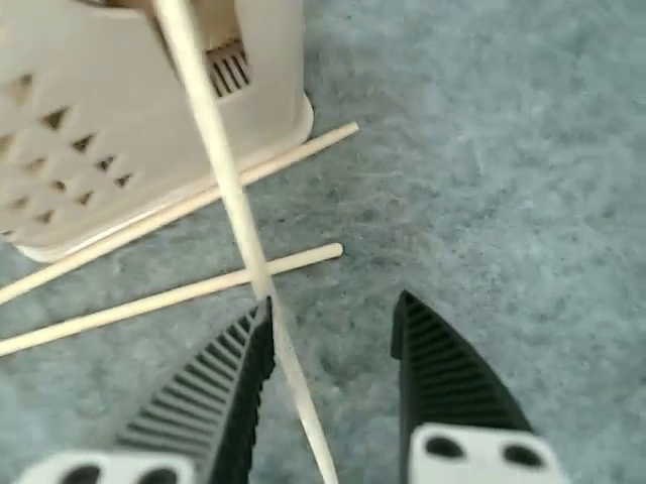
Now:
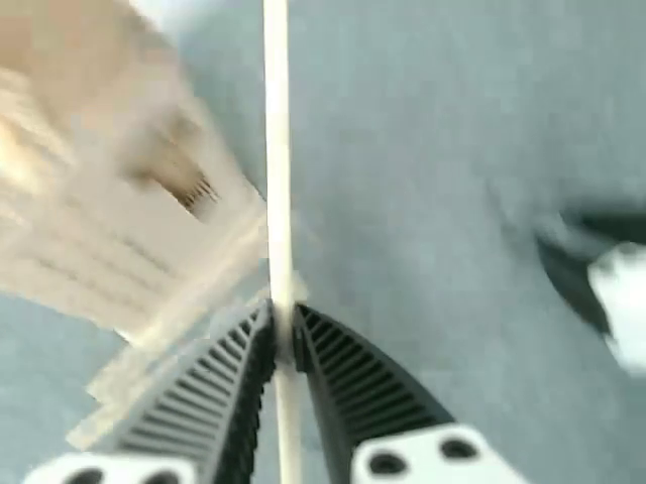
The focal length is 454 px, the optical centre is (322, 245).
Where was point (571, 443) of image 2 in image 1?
out of view
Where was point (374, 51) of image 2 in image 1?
out of view
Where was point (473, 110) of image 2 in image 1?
out of view
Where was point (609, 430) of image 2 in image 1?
out of view
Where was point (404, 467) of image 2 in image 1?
on the gripper
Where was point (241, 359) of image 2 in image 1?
on the gripper
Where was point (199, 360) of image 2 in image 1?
on the gripper
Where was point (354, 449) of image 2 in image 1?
on the gripper
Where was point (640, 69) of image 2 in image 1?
out of view
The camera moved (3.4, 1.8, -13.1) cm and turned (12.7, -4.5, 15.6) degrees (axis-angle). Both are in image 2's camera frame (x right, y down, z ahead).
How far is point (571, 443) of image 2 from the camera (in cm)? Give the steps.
In image 1: out of view, so can't triangulate
Depth by eye ≈ 24.4 cm
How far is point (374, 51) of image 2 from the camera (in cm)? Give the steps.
In image 1: out of view, so can't triangulate
Depth by eye ≈ 33.8 cm
